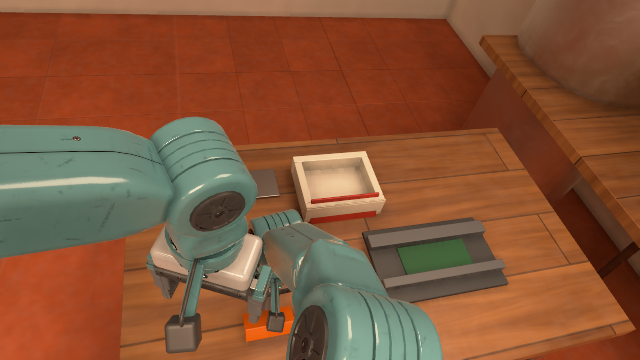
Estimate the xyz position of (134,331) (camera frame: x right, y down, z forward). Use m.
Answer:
(-0.318, 0.260, 0.703)

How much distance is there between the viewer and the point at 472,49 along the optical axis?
116.92 inches

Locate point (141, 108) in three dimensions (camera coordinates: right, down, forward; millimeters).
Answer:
(-929, -372, 2132)

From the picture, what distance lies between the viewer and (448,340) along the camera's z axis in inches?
30.68

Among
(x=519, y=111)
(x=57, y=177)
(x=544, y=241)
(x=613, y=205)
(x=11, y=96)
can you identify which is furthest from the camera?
(x=11, y=96)

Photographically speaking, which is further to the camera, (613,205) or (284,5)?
(284,5)

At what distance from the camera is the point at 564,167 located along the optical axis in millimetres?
1505

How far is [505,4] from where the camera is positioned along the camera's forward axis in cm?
261.9

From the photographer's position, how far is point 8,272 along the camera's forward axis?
1512mm

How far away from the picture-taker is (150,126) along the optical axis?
206.4 centimetres

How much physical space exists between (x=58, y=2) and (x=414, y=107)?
7.372ft

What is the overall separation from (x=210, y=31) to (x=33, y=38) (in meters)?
0.991

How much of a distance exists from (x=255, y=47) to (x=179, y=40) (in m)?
0.466

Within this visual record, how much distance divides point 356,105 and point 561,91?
1.261 m

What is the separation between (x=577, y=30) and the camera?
1.208 meters

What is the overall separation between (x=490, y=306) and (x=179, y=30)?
2477mm

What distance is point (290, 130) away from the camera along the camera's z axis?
86.63 inches

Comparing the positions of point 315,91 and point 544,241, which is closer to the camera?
point 544,241

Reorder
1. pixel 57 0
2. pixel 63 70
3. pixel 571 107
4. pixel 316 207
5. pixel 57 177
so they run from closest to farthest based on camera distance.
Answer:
pixel 57 177, pixel 316 207, pixel 571 107, pixel 63 70, pixel 57 0

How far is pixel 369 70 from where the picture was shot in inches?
104.49

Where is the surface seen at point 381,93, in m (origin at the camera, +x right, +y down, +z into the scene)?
(0.379, -0.533, 2.523)

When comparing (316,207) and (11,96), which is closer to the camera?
(316,207)

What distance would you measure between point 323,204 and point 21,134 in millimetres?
671
